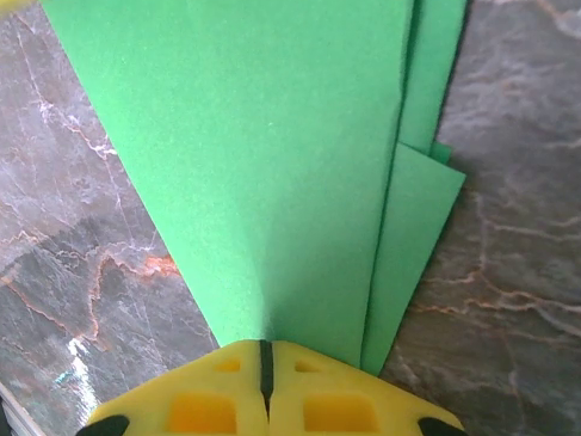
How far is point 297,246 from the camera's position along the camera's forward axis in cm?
7.6

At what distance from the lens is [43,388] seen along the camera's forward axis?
0.738 ft

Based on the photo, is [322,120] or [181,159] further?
[181,159]

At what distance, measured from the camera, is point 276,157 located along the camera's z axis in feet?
0.233

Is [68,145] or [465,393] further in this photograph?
[68,145]

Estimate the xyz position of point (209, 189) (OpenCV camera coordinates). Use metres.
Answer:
(-0.015, -0.005, 0.085)

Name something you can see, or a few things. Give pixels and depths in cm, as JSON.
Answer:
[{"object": "paper", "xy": [270, 121], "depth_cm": 6.9}, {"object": "table", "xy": [556, 169], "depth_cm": 5.1}]

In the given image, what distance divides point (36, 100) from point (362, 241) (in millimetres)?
99

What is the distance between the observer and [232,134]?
0.075 metres

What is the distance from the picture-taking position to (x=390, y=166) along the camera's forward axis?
0.199ft

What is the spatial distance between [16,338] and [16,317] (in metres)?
0.021

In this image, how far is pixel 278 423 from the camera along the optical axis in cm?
6.4

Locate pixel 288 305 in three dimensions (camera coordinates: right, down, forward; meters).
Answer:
(-0.001, 0.015, 0.083)

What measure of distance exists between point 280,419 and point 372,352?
20mm

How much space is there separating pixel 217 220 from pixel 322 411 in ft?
0.122

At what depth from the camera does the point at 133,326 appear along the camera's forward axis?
133 mm

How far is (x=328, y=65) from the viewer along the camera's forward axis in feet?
0.195

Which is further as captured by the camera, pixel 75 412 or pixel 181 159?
pixel 75 412
